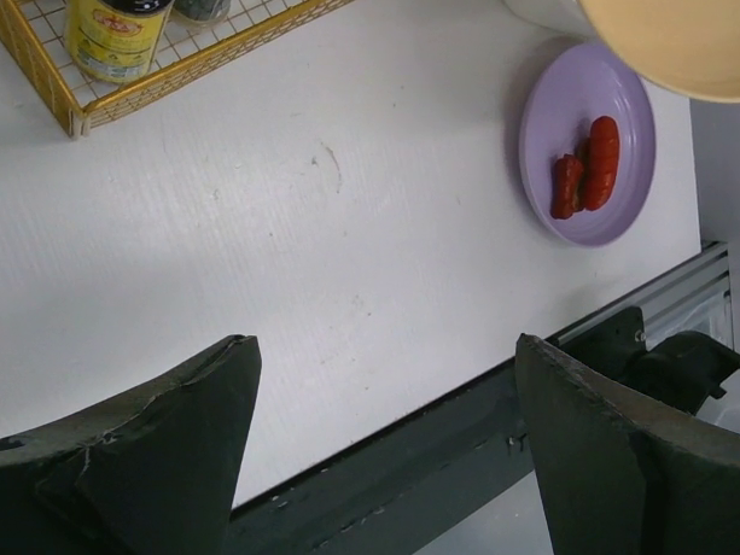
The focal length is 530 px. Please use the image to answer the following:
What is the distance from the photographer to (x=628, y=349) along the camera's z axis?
1.748ft

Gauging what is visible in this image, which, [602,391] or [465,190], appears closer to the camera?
[602,391]

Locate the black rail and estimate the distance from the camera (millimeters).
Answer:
(415, 459), 482 millimeters

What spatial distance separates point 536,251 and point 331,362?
24.2 centimetres

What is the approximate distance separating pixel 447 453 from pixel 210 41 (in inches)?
15.79

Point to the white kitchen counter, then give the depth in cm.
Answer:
(234, 229), 37.7 cm

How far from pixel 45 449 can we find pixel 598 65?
1.910 ft

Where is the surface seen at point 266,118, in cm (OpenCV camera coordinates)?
(-7.6, -11.4, 38.0)

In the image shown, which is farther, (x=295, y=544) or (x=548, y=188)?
(x=548, y=188)

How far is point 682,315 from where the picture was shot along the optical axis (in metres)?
0.66

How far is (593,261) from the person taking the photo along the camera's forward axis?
1.865ft

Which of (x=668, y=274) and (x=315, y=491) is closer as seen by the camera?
(x=315, y=491)

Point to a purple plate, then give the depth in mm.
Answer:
(596, 79), 531 mm

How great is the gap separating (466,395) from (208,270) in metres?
0.27

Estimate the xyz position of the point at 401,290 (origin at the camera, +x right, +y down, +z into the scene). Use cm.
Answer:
(2.5, 1.1, 45.2)

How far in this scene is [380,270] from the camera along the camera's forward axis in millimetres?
440

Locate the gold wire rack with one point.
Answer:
[174,72]

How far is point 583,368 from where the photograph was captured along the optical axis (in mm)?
111

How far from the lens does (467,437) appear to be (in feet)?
1.67

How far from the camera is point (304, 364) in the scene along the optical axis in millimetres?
416

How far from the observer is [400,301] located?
0.45m
